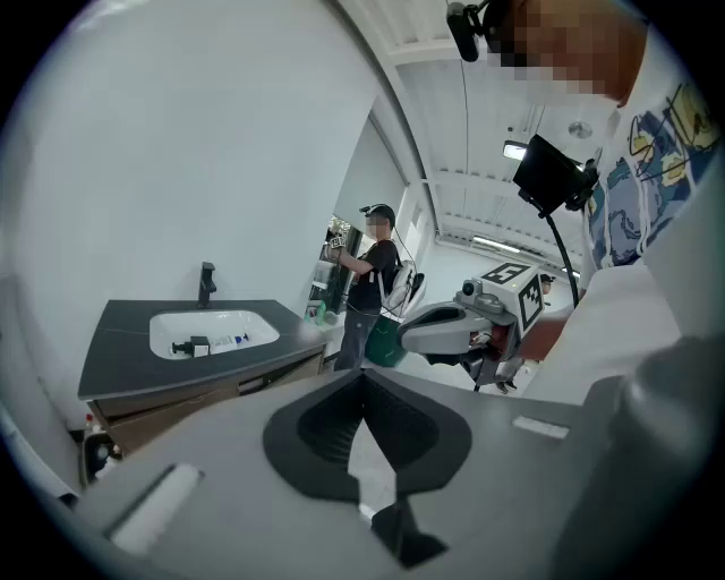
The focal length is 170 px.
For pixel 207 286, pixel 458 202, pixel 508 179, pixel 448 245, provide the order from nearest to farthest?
1. pixel 207 286
2. pixel 508 179
3. pixel 458 202
4. pixel 448 245

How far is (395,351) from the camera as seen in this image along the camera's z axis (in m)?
1.872

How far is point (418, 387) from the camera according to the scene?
0.080m

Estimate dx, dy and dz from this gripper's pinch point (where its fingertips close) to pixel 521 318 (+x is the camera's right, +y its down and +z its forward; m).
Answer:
(0.171, -0.018, 0.041)

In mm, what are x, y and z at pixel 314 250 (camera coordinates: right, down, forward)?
(-322, -243, 1096)

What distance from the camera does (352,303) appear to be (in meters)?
1.169

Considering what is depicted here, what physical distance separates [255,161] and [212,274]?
21.54 inches

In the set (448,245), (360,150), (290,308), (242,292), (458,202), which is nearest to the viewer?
(242,292)

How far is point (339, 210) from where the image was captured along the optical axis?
1.473m

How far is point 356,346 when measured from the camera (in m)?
1.151

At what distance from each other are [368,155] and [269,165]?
1290 mm

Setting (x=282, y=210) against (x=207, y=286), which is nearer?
(x=207, y=286)

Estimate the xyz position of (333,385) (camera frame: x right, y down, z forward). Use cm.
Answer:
(-1.6, 5.2, 8.3)

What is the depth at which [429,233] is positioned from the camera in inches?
155.43

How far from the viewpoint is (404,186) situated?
246.0cm

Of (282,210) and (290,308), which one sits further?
(290,308)

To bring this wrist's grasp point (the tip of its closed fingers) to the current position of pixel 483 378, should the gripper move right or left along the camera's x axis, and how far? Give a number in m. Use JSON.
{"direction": "right", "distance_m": 0.143}

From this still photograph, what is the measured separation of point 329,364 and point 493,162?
323.7cm

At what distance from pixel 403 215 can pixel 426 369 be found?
2.331 meters

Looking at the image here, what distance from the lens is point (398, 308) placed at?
1190 mm

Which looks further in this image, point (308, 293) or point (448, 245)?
point (448, 245)

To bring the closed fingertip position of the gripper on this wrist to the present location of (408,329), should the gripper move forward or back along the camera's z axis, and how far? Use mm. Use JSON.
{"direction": "forward", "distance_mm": 63}

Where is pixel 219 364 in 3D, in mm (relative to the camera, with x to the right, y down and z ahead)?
(-371, 199, 343)

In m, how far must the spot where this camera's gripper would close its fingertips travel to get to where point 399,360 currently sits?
2.065

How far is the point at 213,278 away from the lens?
61.6 centimetres

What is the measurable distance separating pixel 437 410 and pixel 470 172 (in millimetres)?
3153

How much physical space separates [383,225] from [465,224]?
11.636 feet
